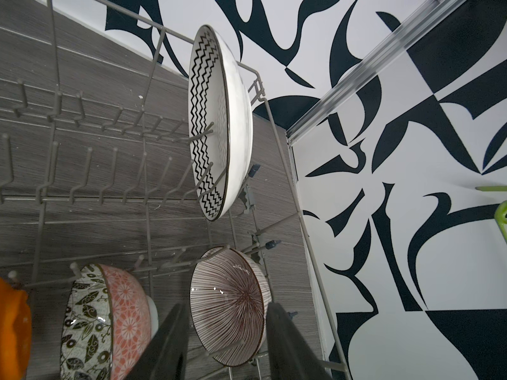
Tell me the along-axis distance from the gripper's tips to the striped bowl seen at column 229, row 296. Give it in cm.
11.8cm.
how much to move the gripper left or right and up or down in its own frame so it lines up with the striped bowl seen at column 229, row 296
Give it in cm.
Left 0.5cm; down 13.6cm.
